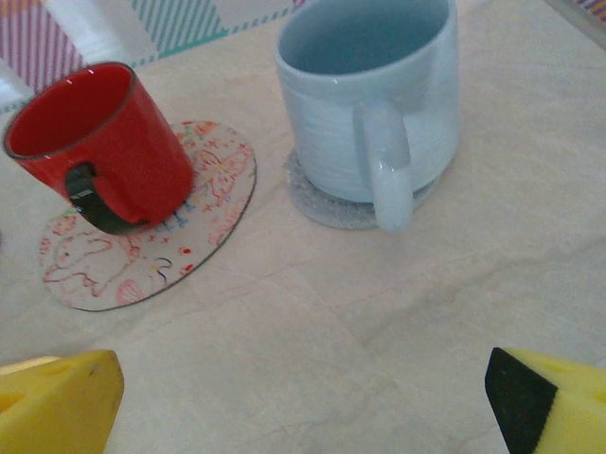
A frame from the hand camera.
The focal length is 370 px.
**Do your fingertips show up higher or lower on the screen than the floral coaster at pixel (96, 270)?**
Lower.

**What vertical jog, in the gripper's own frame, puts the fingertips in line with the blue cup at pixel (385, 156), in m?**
0.031 m up.

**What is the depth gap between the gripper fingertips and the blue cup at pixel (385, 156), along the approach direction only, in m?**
Around 0.084 m.

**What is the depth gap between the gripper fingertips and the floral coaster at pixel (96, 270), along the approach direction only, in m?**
Around 0.154 m.

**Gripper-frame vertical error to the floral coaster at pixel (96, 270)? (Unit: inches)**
2.8 in down.

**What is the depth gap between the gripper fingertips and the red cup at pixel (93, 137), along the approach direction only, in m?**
Around 0.134 m.

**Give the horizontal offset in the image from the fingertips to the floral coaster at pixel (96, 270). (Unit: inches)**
5.7 in left.

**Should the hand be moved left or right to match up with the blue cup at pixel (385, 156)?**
Right.

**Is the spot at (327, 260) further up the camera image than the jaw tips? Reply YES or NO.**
YES.

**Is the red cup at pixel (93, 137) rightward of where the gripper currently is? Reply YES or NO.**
NO.

